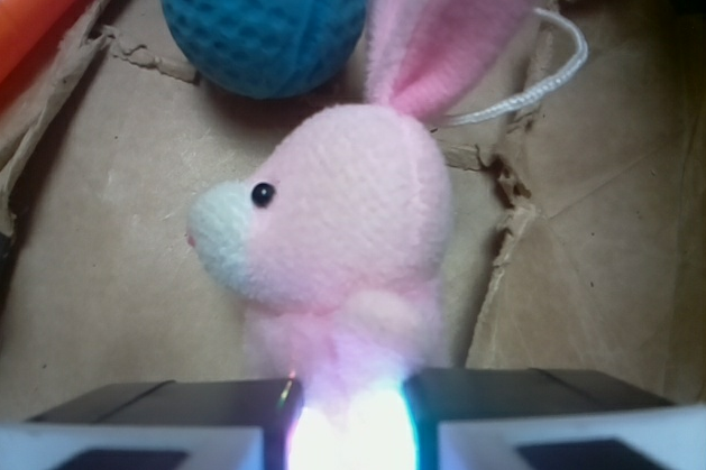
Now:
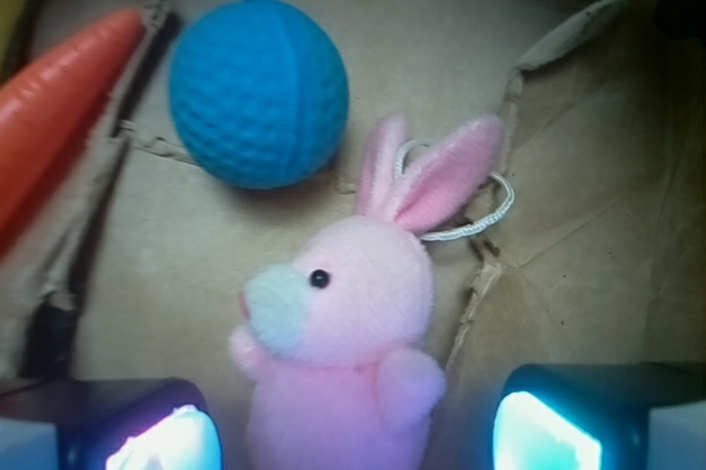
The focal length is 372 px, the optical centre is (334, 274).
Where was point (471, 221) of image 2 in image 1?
[502, 158]
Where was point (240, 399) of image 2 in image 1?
[219, 363]
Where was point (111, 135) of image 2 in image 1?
[88, 35]
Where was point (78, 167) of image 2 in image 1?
[42, 72]
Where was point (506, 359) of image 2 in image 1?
[536, 320]
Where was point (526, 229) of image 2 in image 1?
[556, 178]
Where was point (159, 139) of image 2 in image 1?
[143, 47]
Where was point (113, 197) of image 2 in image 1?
[80, 110]
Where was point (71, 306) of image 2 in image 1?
[10, 230]
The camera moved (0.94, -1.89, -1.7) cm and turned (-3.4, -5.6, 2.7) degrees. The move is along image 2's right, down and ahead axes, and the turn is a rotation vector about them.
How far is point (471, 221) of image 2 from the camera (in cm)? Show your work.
Match in image 1: (502, 158)
Lens distortion: small
Without the rotation = (502, 158) rotated by (3.4, 5.6, -2.7) degrees = (546, 117)
Shift in y = 117 − 221 = -104 px
Pixels from centre = 117 − 274 = -157 px
Depth = (focal length × move down − pixels from centre × move ahead) / shift = (372 × (-1.89) − (-157) × (-1.7)) / (-104) = (-703.08 − 266.9) / (-104) = -969.98 / (-104) = 9.3 cm
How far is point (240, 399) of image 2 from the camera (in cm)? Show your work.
Match in image 1: (219, 363)
Lens distortion: small
Without the rotation = (219, 363) rotated by (3.4, 5.6, -2.7) degrees = (263, 342)
Shift in y = 342 − 399 = -57 px
Pixels from centre = 342 − 274 = 68 px
Depth = (focal length × move down − pixels from centre × move ahead) / shift = (372 × (-1.89) − 68 × (-1.7)) / (-57) = (-703.08 − (-115.6)) / (-57) = -587.48 / (-57) = 10.3 cm
